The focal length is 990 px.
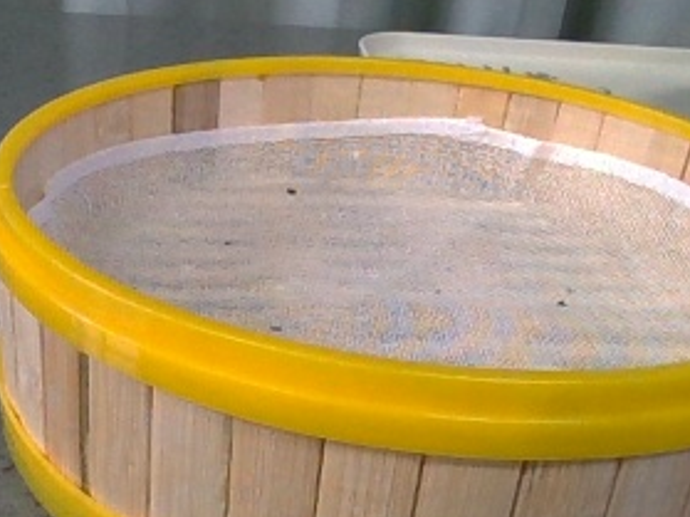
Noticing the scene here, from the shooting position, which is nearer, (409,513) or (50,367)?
(409,513)

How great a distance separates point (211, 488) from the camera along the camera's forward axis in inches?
7.32

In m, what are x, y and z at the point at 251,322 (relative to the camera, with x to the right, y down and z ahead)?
(-0.025, 0.017, 0.261)

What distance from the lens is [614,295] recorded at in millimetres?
303

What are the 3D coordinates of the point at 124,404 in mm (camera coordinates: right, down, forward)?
(-43, 28, 189)

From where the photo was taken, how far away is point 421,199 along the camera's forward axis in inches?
14.10

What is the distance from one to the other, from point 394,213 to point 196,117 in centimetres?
7.6

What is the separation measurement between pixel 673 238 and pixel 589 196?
3.6 centimetres

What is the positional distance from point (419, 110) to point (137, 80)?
10.6cm

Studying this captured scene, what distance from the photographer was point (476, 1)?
0.757m

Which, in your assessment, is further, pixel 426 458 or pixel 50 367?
pixel 50 367

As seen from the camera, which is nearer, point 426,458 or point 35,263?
point 426,458

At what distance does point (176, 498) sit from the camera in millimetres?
191

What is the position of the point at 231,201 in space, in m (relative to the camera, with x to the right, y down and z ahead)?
(-0.039, -0.019, 0.337)

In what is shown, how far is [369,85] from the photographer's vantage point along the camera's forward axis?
0.371 metres

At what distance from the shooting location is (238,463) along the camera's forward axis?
0.182 metres

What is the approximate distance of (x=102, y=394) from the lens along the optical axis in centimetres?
19.2

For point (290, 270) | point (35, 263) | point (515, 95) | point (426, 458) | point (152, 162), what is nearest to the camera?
point (426, 458)

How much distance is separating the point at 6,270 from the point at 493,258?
163 millimetres

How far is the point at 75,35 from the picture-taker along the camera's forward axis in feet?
2.277

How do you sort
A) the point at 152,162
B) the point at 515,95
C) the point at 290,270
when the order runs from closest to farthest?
the point at 290,270 < the point at 152,162 < the point at 515,95

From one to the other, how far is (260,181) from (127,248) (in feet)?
0.234

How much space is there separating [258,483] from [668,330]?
148mm
